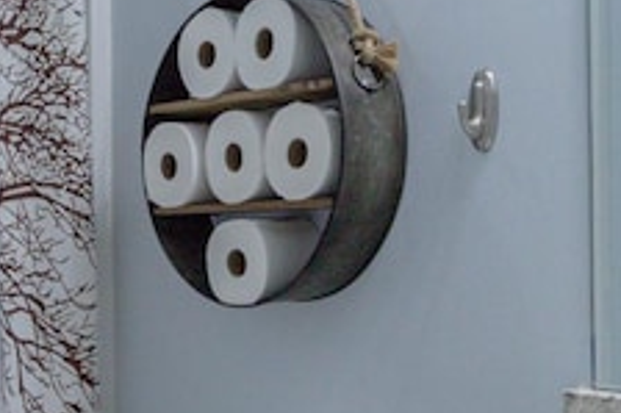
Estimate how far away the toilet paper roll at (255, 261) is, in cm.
169.9
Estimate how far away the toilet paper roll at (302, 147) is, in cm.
163.3
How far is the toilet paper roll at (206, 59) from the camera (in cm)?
180.1
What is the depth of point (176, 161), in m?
1.829
